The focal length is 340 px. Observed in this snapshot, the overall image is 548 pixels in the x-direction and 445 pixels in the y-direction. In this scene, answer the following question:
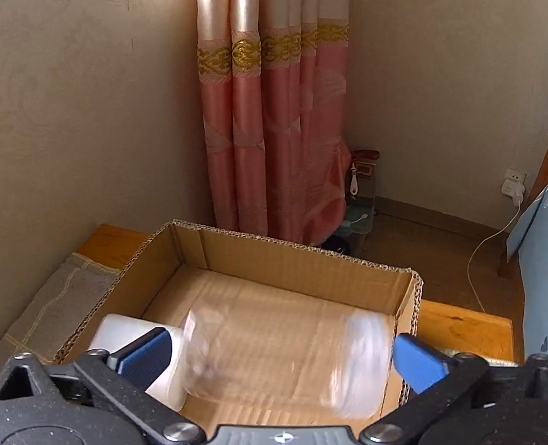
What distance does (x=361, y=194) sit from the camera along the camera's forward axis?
1203 mm

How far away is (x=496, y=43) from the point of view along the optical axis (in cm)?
78.3

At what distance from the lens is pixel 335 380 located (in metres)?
0.260

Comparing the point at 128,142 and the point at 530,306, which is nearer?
the point at 128,142

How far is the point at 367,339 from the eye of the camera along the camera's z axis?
0.291 m

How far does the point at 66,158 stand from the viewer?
0.373 m

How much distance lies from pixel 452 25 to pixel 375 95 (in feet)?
1.173

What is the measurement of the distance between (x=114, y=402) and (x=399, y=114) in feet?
3.834

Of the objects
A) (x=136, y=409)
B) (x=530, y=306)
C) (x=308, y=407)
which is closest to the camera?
(x=136, y=409)

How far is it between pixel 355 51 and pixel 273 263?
0.911 meters

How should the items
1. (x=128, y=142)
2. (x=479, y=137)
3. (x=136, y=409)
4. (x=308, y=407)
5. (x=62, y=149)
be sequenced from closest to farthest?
(x=136, y=409), (x=308, y=407), (x=62, y=149), (x=128, y=142), (x=479, y=137)

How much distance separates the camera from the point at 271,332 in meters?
0.299

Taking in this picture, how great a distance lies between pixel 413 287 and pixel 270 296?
138mm

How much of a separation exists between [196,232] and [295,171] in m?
0.455

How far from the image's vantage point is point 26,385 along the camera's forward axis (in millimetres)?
67

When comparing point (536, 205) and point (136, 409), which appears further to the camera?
point (536, 205)

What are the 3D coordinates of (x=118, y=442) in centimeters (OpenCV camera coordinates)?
(-2.8, 3.8, 4.7)

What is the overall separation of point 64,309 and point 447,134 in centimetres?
115.7

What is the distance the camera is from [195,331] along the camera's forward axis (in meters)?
0.299

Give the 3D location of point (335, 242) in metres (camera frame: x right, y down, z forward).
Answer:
(0.194, 0.061, 1.079)

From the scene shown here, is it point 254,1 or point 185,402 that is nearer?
point 185,402

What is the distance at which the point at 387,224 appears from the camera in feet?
4.086

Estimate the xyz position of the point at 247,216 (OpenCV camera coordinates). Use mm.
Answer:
(-52, -12, 686)
